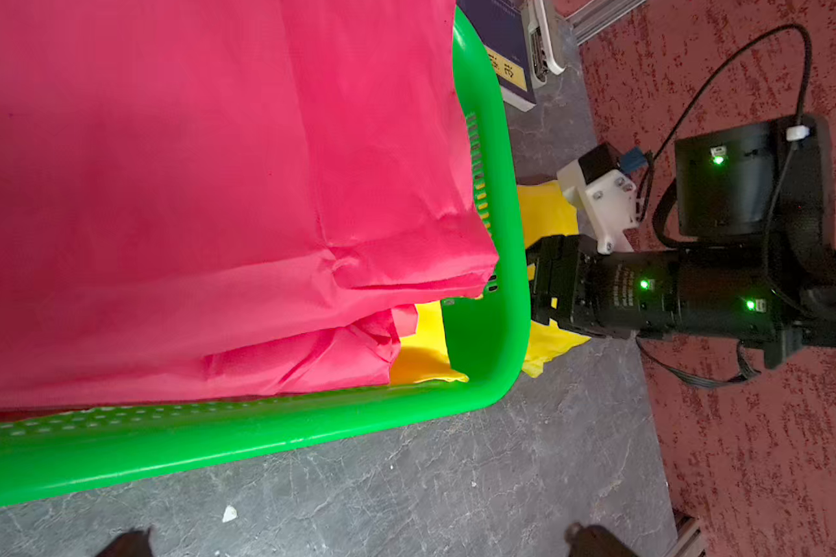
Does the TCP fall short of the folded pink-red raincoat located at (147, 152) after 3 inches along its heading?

Yes

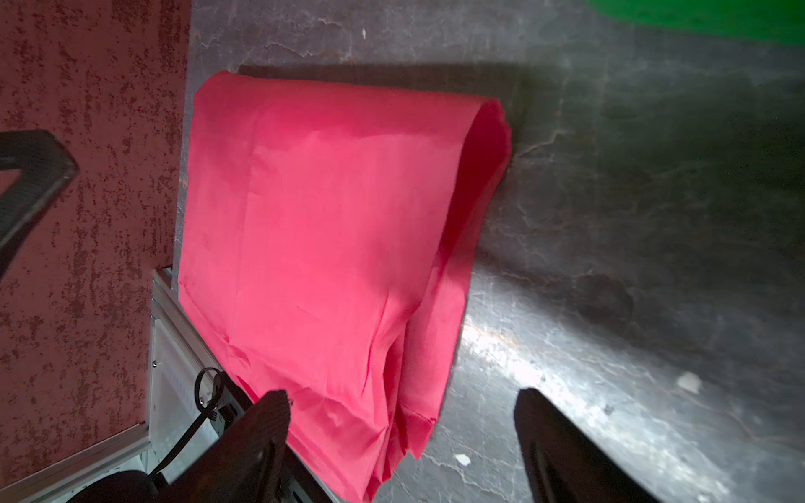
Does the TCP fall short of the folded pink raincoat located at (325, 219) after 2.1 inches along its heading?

Yes

